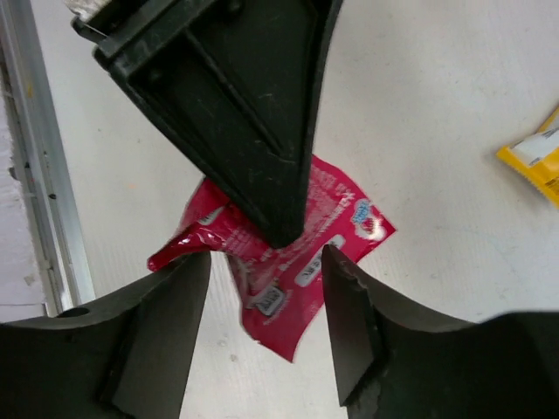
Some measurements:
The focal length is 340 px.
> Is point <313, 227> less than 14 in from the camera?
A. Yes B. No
A. Yes
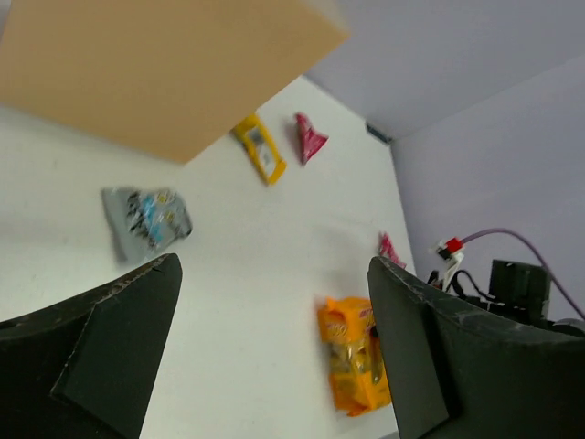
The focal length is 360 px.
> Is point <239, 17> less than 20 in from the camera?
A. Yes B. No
A. Yes
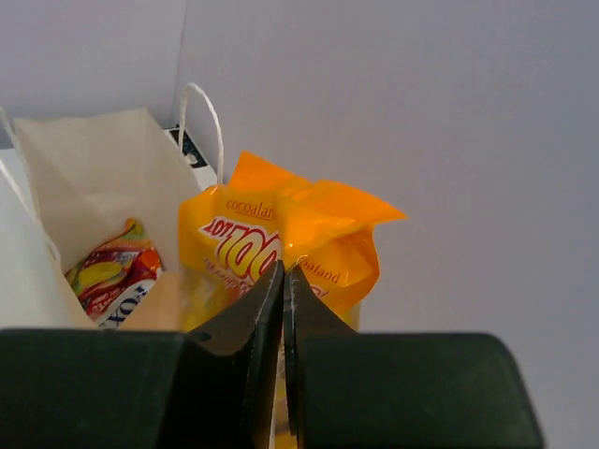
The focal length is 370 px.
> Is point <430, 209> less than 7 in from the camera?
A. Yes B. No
B. No
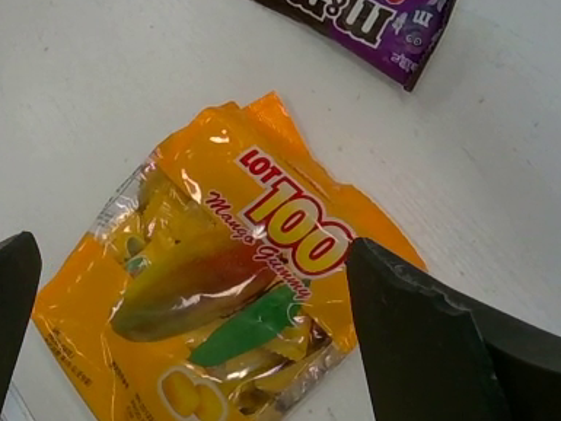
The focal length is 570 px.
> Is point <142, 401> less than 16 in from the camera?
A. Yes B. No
A. Yes
